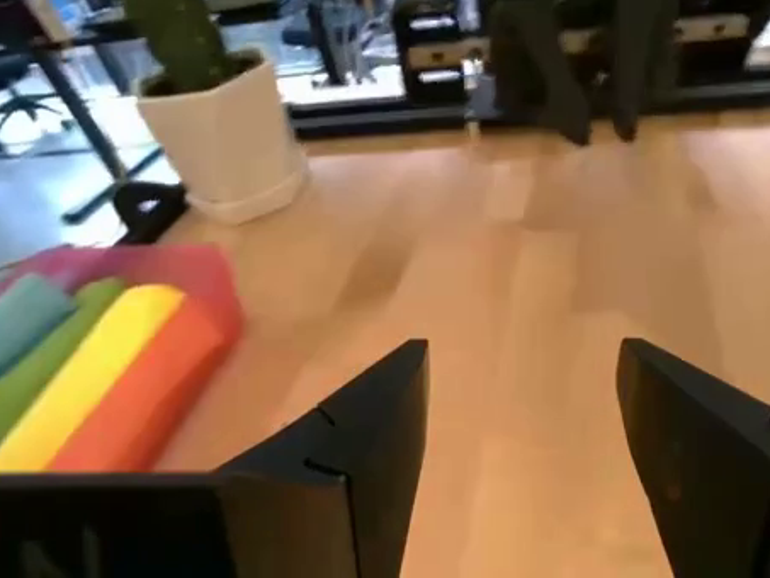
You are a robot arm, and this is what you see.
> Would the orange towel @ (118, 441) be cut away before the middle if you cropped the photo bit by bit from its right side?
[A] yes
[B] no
[B] no
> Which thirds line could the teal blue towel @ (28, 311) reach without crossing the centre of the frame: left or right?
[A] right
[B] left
[B] left
